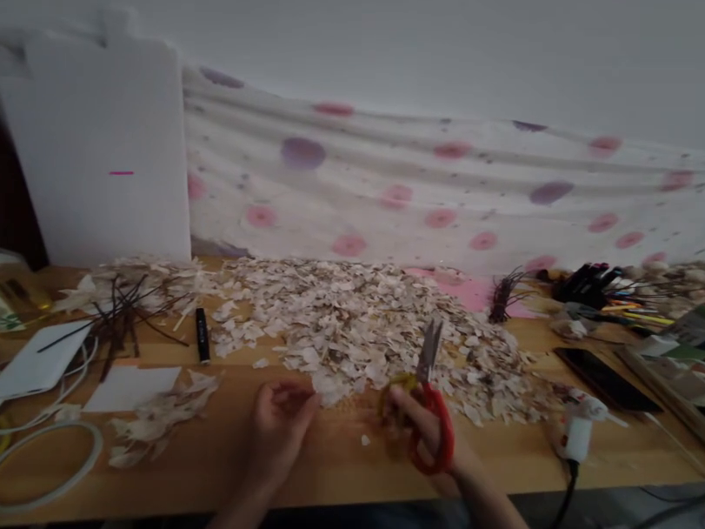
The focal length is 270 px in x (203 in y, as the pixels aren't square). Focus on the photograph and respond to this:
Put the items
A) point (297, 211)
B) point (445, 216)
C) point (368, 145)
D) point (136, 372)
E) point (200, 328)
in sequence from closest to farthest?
1. point (136, 372)
2. point (200, 328)
3. point (368, 145)
4. point (297, 211)
5. point (445, 216)

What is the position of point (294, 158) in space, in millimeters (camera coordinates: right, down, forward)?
(-123, -299, 565)

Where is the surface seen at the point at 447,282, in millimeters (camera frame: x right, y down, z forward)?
(264, 66, 789)

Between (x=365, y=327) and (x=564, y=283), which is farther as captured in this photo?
(x=564, y=283)

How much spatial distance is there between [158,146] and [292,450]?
0.65m

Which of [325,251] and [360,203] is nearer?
[360,203]

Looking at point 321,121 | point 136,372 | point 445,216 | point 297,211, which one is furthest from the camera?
point 445,216

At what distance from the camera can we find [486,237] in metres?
0.81

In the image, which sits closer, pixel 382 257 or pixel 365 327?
pixel 365 327

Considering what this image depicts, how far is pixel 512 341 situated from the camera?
23.36 inches

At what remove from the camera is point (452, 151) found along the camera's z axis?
605 millimetres

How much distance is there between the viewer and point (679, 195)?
78.6 cm

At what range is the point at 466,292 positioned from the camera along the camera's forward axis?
759 mm

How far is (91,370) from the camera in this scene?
373 mm

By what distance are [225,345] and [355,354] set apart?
0.22 m

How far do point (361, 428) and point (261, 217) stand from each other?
574 mm

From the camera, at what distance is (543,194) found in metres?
0.72

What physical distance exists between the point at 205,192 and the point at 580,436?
84.2cm

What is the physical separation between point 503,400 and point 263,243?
648 millimetres

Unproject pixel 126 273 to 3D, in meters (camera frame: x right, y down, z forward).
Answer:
(-0.427, 0.023, 0.495)

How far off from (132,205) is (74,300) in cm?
25.4

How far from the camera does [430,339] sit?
1.123ft

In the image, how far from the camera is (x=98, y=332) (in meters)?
0.42
